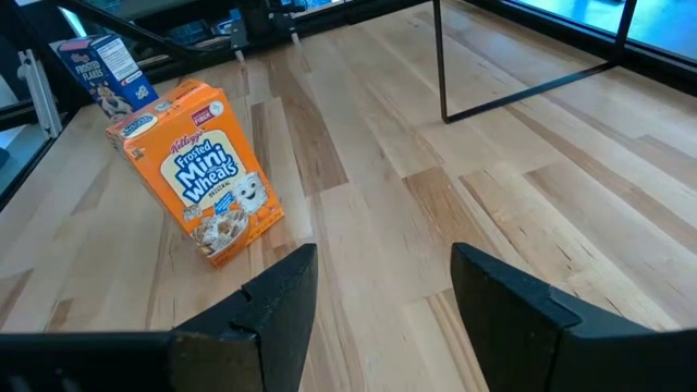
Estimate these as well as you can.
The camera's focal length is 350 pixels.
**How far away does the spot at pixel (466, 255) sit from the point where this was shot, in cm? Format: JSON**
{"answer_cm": 9.4}

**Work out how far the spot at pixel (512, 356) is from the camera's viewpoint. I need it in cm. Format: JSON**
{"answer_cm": 7.2}

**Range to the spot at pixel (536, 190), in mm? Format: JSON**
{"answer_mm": 279}

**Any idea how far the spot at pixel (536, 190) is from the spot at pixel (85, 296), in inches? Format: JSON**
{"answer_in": 15.0}

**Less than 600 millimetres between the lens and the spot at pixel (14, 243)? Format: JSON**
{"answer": true}

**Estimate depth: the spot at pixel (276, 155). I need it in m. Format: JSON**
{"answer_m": 0.392}

